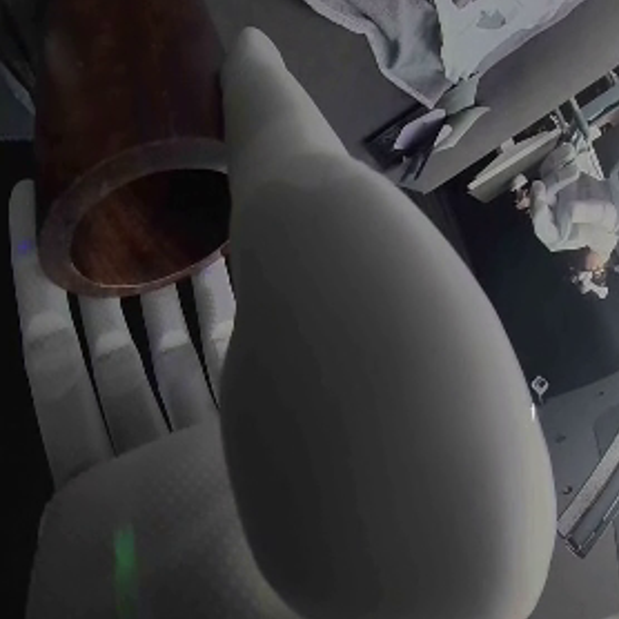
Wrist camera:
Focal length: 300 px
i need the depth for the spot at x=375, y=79 The camera sees the spot at x=375, y=79 at a depth of 258 mm.
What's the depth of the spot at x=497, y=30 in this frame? The depth of the spot at x=497, y=30 is 228 mm.
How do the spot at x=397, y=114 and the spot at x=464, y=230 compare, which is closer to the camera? Measured from the camera, the closer of the spot at x=397, y=114 and the spot at x=464, y=230 is the spot at x=397, y=114.
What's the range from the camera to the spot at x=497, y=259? The distance from the camera to the spot at x=497, y=259 is 2372 mm.
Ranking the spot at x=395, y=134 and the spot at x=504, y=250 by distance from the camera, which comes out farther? Of the spot at x=395, y=134 and the spot at x=504, y=250, the one sitting further away is the spot at x=504, y=250.
